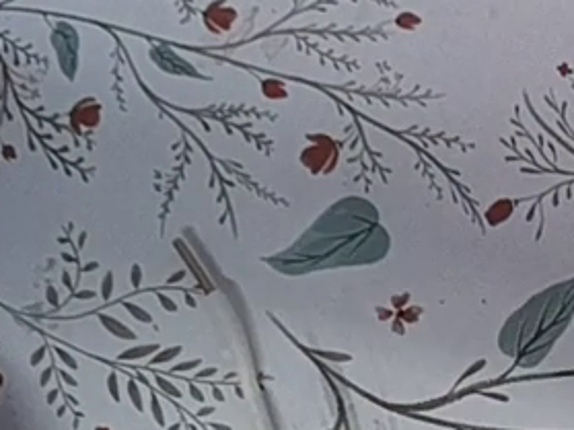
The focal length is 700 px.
pixel <206, 278> observed depth: 198 mm
distance camera to pixel <359, 336>: 186 mm
depth to pixel <184, 36>: 214 mm
greater camera distance (pixel <289, 91>, pixel <515, 383>): pixel <289, 91>
estimated depth of pixel <490, 365>: 177 mm
